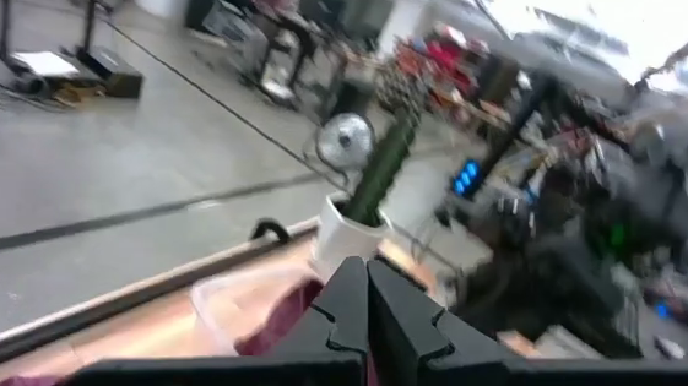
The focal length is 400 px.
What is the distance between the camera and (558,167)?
636 mm

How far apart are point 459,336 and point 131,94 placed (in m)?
3.724

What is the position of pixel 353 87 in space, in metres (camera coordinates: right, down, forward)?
(0.099, -1.104, 4.222)

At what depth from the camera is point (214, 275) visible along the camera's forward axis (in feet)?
2.188

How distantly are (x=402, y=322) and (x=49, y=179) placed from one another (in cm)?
251.6

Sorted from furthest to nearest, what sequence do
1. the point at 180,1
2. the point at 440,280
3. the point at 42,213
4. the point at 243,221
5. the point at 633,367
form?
1. the point at 180,1
2. the point at 243,221
3. the point at 42,213
4. the point at 440,280
5. the point at 633,367

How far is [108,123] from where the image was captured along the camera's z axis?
279.2cm

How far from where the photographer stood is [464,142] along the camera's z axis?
4.978m

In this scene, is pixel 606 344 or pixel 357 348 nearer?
pixel 357 348

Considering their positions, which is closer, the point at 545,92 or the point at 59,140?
the point at 545,92

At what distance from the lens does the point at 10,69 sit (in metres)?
2.626

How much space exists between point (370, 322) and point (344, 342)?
0.027 metres

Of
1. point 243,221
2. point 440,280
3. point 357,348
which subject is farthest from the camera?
point 243,221

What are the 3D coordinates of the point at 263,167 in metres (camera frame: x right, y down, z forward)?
(-0.651, -0.204, 3.182)

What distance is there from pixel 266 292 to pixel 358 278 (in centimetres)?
61.7

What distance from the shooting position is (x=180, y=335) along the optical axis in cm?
53.6

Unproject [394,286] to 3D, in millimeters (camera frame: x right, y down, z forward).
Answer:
(11, 20, 85)

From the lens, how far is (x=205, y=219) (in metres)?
2.308

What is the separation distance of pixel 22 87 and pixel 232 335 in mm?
2987

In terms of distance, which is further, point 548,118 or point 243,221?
point 243,221

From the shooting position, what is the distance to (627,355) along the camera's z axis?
3.243 ft

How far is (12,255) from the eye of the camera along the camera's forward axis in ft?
5.122

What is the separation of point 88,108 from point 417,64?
138.05 inches
